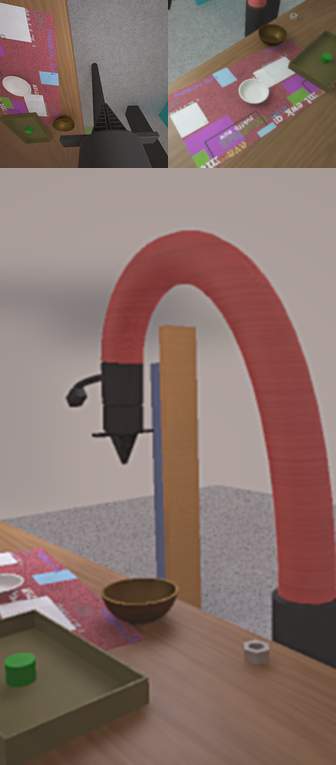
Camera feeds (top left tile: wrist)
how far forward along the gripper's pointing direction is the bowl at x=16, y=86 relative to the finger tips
The along-axis distance from the fingertips to the bowl at x=16, y=86 works out to 14.4 cm.
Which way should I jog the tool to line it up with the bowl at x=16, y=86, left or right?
To line up with the bowl at x=16, y=86, the gripper must shift left.
